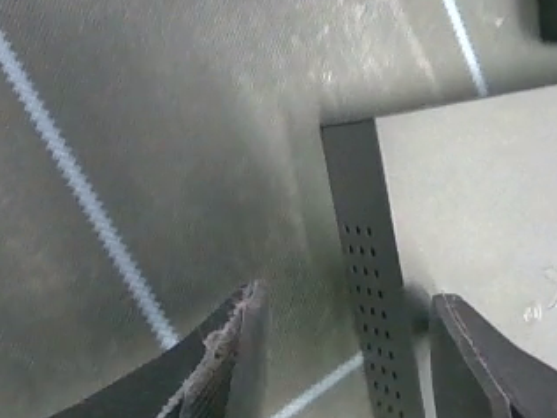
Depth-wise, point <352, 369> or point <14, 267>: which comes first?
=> point <14, 267>
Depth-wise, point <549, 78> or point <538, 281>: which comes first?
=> point <538, 281>
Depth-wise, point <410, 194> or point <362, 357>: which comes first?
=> point <410, 194>
